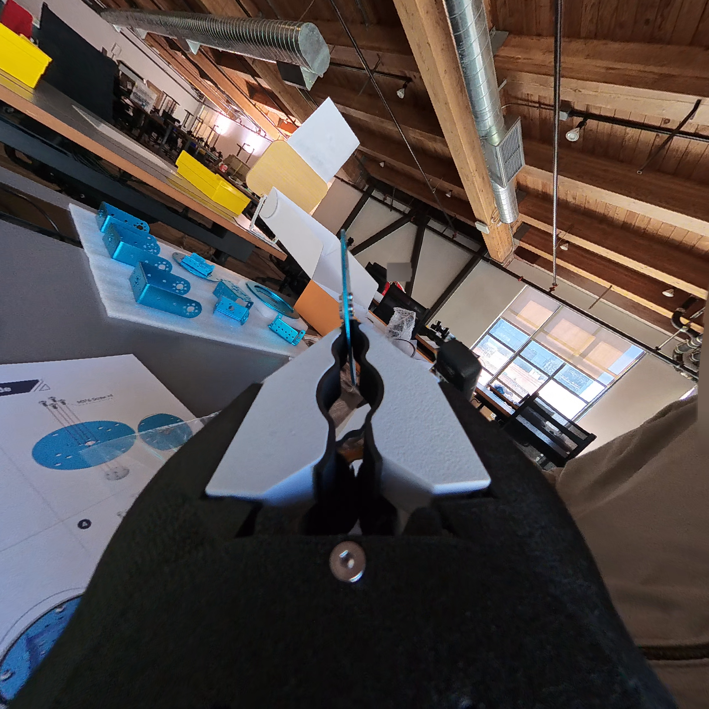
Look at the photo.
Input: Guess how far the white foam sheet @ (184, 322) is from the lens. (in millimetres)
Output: 349 millimetres
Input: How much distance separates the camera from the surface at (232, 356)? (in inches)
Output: 14.3 inches
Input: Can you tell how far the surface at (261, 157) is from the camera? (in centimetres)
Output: 116.9 centimetres
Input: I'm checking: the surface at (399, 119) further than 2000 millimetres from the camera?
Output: yep
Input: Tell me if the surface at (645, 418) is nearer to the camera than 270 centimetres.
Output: nope
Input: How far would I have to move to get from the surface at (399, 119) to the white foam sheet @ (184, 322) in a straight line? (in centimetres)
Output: 586.9 centimetres
